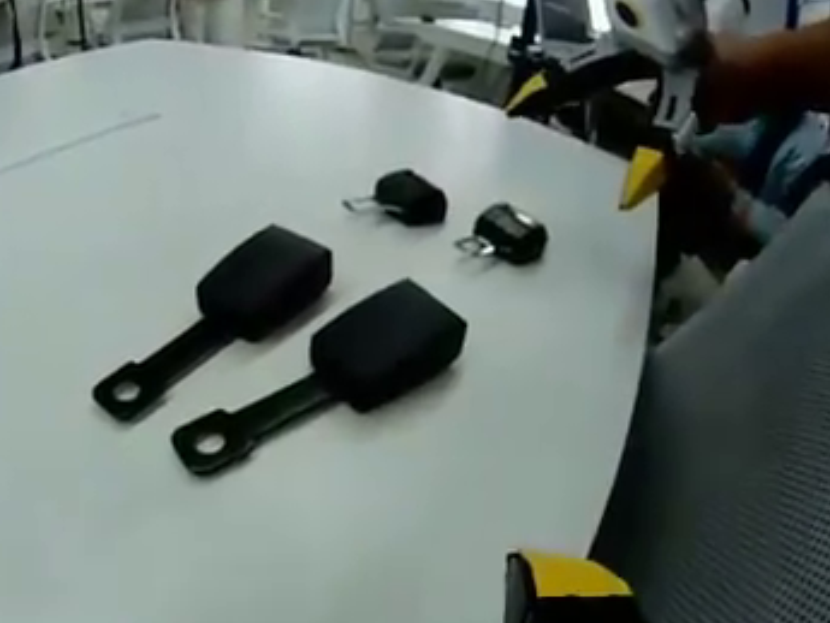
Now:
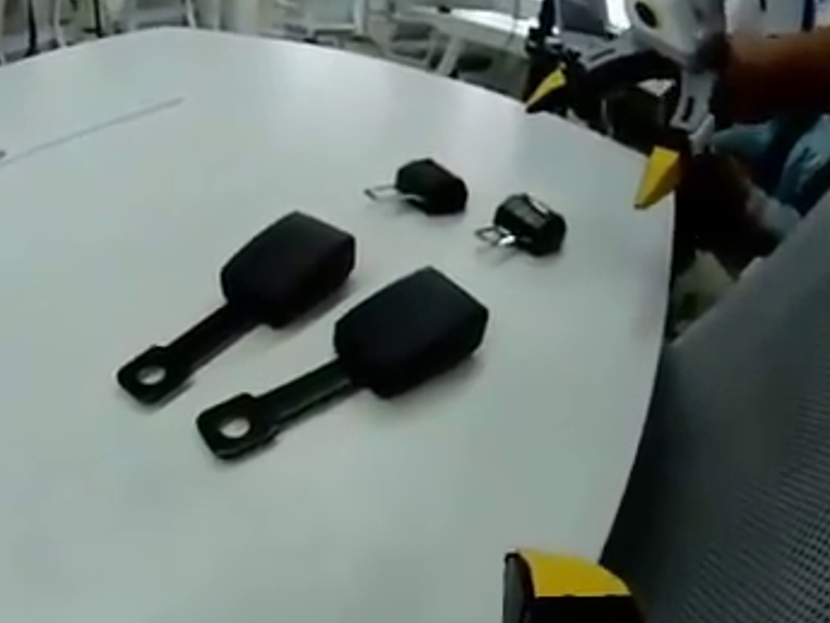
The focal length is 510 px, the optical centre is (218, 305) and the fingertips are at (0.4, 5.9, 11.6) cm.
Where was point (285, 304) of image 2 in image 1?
[261, 318]
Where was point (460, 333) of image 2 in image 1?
[438, 345]
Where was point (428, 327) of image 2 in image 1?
[405, 339]
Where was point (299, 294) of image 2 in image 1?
[275, 308]
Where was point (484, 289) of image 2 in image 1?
[463, 301]
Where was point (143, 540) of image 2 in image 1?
[120, 553]
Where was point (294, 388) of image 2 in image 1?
[270, 403]
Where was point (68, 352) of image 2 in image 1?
[46, 368]
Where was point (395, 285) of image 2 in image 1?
[373, 297]
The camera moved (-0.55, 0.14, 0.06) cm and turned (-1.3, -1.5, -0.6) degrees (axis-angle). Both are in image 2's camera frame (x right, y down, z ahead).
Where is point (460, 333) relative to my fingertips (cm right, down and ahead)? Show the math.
Same point in image 1: (438, 345)
Lens distortion: too large to triangulate
Estimated depth ≈ 23.5 cm
Right of the camera ≈ 12.1 cm
Down from the camera ≈ 1.4 cm
From the fingertips = (right, down, depth) - fingertips = (12.1, 1.4, 23.5) - (0.4, 5.9, 11.6) = (11.7, -4.5, 11.9) cm
Between the fingers? no
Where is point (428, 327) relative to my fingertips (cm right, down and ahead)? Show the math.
Same point in image 1: (405, 339)
Lens distortion: small
With the camera's turn undone = (405, 339) rotated by (1.3, 1.5, 0.6) degrees = (420, 330)
Parallax in x = 420 - 428 = -8 px, too small to triangulate
Estimated depth ≈ 23.5 cm
Right of the camera ≈ 10.2 cm
Down from the camera ≈ 1.1 cm
From the fingertips = (right, down, depth) - fingertips = (10.2, 1.1, 23.5) - (0.4, 5.9, 11.6) = (9.8, -4.8, 11.9) cm
Between the fingers? no
